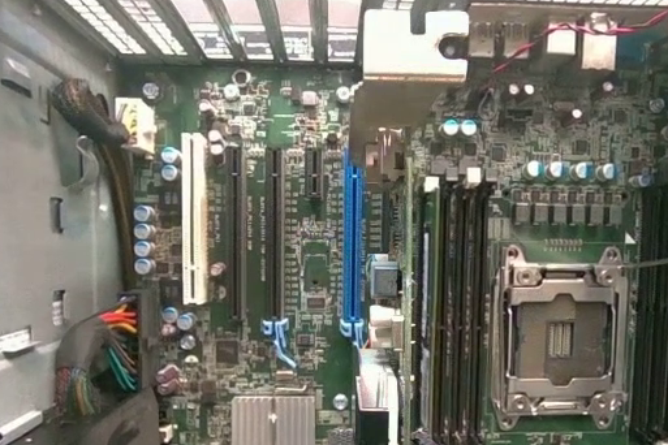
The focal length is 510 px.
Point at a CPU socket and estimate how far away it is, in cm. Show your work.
Location: (557, 322)
Edges: (559, 263), (559, 414)
Apparent size = 414 - 263 = 151 px
True size ~ 8.3 cm
Depth = focal length * true size / apparent size = 510 * 8.3 / 151 = 28.0 cm
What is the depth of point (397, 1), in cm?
19.3
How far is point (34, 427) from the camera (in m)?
0.189
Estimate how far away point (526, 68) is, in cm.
26.6
